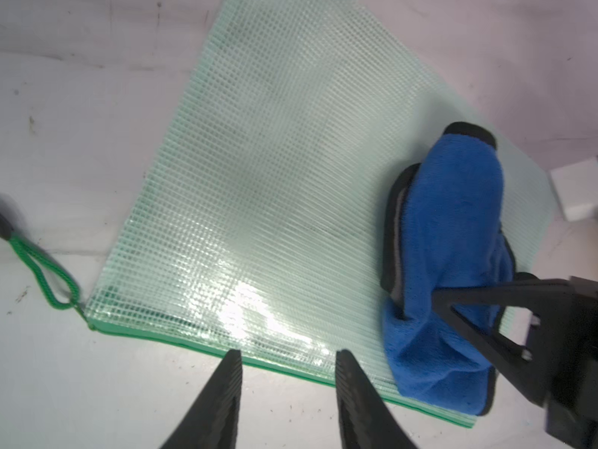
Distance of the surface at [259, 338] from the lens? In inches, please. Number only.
7.0
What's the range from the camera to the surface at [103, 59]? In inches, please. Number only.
5.3
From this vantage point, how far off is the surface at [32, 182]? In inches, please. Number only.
5.1
